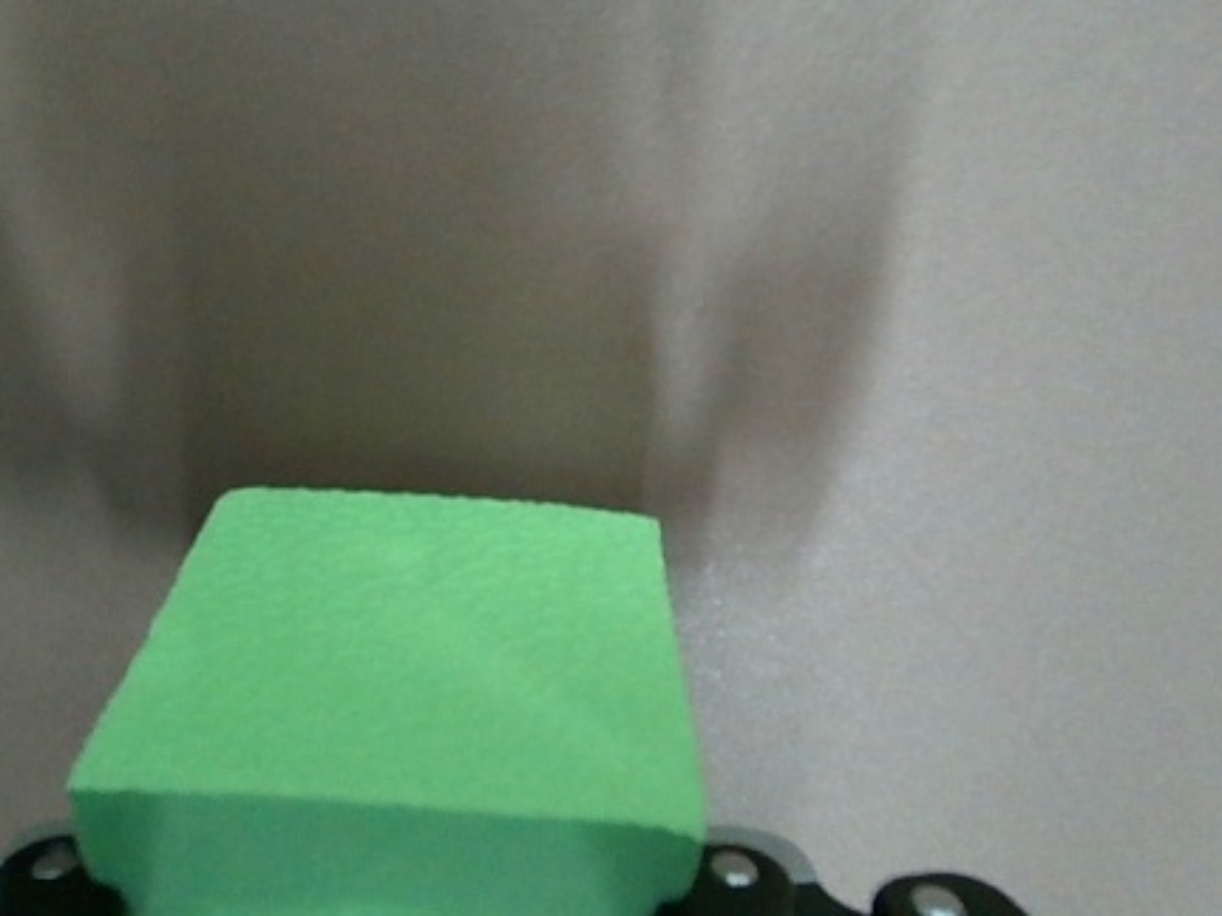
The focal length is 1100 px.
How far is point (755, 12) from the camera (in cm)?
13.7
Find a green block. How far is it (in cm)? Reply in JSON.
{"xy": [389, 778], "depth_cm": 10.2}
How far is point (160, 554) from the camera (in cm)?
17.1
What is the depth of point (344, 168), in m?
0.15
